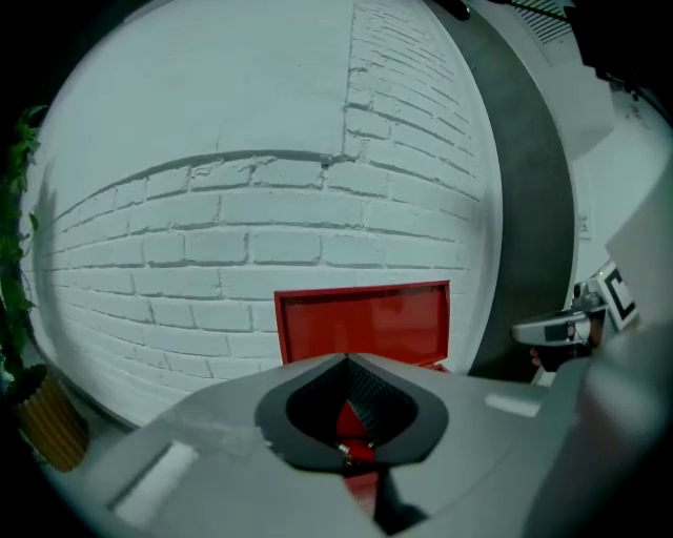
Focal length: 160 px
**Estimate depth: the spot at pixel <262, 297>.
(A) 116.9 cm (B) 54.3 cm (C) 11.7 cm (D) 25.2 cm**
(D) 25.2 cm

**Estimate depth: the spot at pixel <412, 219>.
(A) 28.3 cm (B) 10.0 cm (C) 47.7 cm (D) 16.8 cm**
(A) 28.3 cm

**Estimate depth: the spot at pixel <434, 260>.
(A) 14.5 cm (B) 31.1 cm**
(B) 31.1 cm

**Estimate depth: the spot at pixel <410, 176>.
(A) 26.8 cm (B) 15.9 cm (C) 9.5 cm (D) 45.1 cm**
(A) 26.8 cm

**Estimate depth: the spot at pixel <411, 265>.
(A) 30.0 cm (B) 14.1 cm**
(A) 30.0 cm

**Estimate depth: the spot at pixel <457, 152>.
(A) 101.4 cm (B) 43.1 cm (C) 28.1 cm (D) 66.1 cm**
(C) 28.1 cm

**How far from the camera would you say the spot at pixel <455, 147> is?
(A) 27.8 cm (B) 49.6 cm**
(A) 27.8 cm

